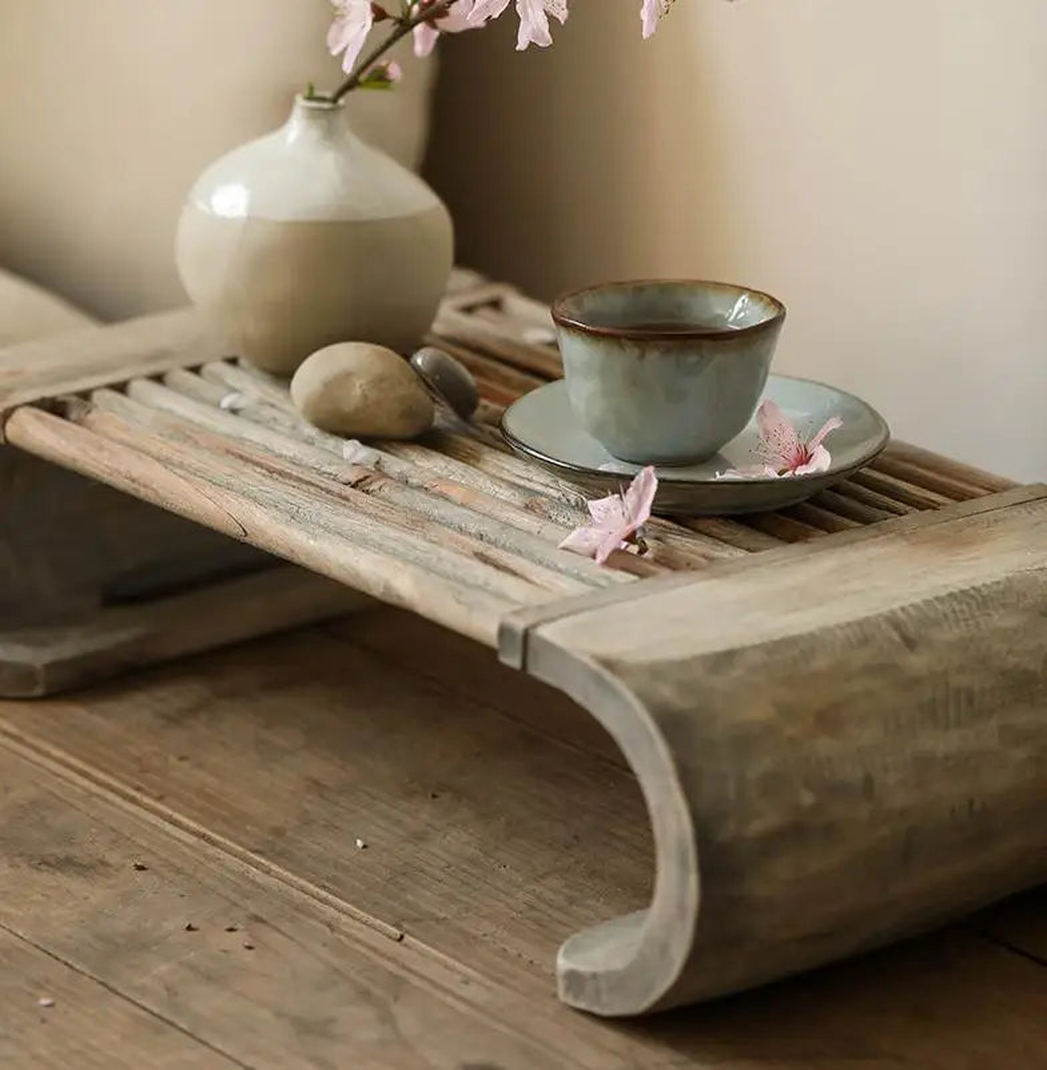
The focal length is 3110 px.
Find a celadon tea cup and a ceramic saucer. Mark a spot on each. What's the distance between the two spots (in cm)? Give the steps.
Celadon tea cup: pixel (665, 365), depth ~ 106.3 cm
Ceramic saucer: pixel (700, 482), depth ~ 106.2 cm
Gap in the image plane ~ 4.2 cm
Depth gap = 106.3 - 106.2 = 0.1 cm
Straight-line distance = sqrt(gap in the image plane**2 + depth gap**2) = sqrt(4.2**2 + 0.1**2) = 4.2 cm
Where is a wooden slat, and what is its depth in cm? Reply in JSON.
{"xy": [481, 474], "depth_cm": 111.0}
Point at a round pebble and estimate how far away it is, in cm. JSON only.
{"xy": [362, 393], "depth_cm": 113.1}
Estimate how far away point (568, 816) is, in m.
1.155
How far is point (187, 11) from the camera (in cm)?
137.8
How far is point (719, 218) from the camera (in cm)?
142.2
